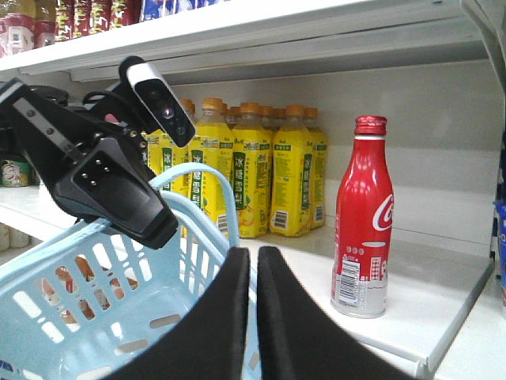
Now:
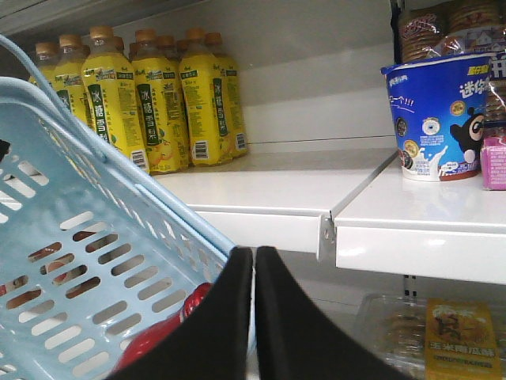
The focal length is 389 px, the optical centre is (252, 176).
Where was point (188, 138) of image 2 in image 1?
[270, 204]
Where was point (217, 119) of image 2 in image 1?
[302, 192]
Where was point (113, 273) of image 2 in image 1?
hidden
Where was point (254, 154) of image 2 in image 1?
[329, 228]
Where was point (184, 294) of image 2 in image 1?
out of view
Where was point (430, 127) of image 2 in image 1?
out of view
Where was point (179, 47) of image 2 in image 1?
[275, 114]
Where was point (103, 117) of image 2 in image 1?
[199, 180]
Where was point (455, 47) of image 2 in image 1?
out of view
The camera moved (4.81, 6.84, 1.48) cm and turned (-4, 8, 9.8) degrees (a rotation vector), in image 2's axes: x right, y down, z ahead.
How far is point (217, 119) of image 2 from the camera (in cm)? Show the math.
In image 1: (302, 192)
Lens distortion: small
With the camera's turn undone = (302, 192) rotated by (4, -8, -9.8) degrees = (247, 161)
Disparity in y = 161 − 119 = 42 px
Pixels from centre = 161 − 176 = -15 px
Depth = (focal length × move down − pixels from centre × move ahead) / disparity = (389 × 6.84 − (-15) × 1.48) / 42 = (2660.76 − (-22.2)) / 42 = 2682.96 / 42 = 63.9 cm
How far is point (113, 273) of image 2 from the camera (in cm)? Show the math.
In image 1: hidden, so can't triangulate
Depth ≈ 38.2 cm
